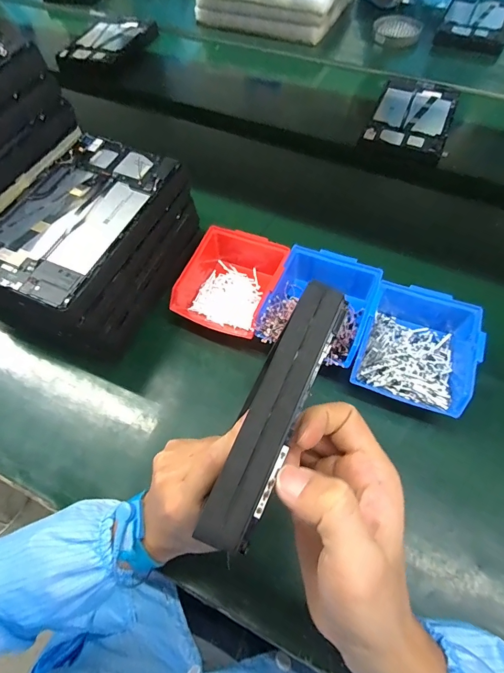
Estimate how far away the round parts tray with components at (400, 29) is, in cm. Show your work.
Opposite edges: (372, 31), (422, 31)
Real size: about 12.2 cm
Size in the image = 422 - 372 = 50 px
Focal length: about 380 px
Distance = focal length * real size / size in the image = 380 * 12.2 / 50 = 92.7 cm
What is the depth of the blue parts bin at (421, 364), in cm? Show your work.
Opposite edges: (365, 326), (482, 362)
Real size: about 14.8 cm
Size in the image = sqrt((482 - 365)^2 + (362 - 326)^2) = 122 px
Distance = focal length * real size / size in the image = 380 * 14.8 / 122 = 46.1 cm
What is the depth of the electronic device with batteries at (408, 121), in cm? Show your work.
Opposite edges: (372, 113), (447, 136)
Real size: about 15.7 cm
Size in the image = sqrt((447 - 372)^2 + (136 - 113)^2) = 78 px
Distance = focal length * real size / size in the image = 380 * 15.7 / 78 = 76.5 cm
